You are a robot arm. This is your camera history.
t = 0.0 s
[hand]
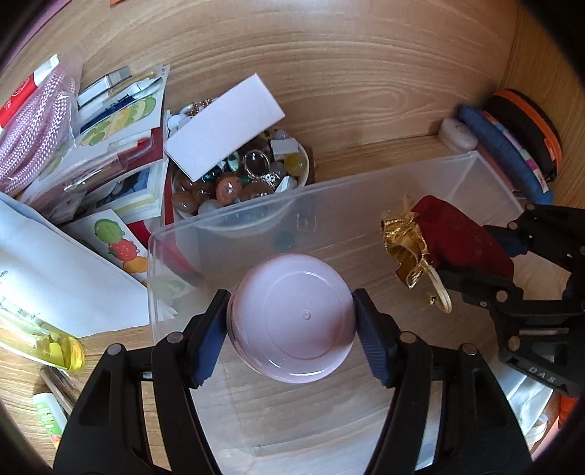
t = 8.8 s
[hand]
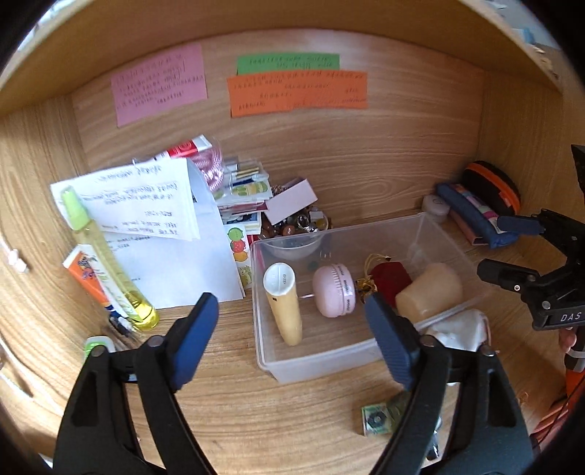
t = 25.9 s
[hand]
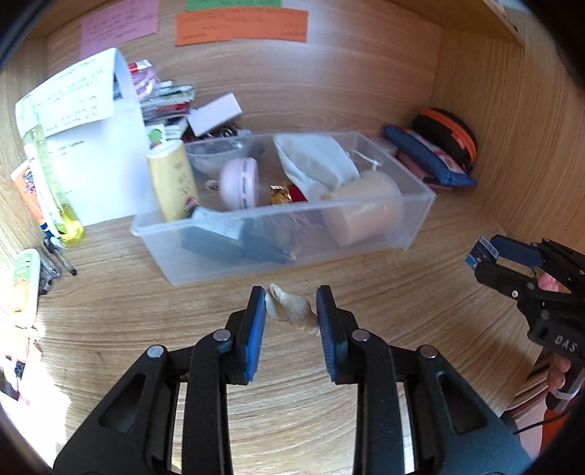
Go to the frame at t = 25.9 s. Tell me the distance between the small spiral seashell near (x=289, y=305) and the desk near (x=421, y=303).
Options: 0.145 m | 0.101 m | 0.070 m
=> 0.145 m
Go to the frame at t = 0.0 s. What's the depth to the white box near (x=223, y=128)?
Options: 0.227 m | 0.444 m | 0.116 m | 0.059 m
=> 0.116 m
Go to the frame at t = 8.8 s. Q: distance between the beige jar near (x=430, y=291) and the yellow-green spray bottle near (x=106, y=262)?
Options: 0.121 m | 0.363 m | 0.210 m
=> 0.363 m
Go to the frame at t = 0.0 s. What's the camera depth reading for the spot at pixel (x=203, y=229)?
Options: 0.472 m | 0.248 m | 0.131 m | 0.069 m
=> 0.131 m
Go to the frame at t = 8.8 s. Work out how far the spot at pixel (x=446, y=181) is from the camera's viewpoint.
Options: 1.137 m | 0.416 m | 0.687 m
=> 0.416 m
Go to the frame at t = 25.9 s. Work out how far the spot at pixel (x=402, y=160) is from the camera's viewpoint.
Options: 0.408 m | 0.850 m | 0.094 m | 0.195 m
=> 0.408 m
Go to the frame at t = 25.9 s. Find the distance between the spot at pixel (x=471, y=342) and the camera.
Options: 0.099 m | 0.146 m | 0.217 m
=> 0.146 m
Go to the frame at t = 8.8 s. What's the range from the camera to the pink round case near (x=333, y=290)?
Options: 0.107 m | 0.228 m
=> 0.228 m
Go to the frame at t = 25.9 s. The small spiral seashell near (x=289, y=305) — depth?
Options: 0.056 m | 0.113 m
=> 0.113 m
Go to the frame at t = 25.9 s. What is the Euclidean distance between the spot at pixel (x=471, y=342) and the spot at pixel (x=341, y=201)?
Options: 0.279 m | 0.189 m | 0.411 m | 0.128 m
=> 0.189 m
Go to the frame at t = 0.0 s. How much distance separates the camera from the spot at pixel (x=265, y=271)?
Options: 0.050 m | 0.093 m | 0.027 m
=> 0.093 m
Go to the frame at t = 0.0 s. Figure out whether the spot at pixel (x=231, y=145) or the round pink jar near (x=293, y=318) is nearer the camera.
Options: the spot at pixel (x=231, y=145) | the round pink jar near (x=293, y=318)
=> the round pink jar near (x=293, y=318)
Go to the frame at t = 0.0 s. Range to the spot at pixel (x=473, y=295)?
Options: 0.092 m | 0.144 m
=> 0.092 m
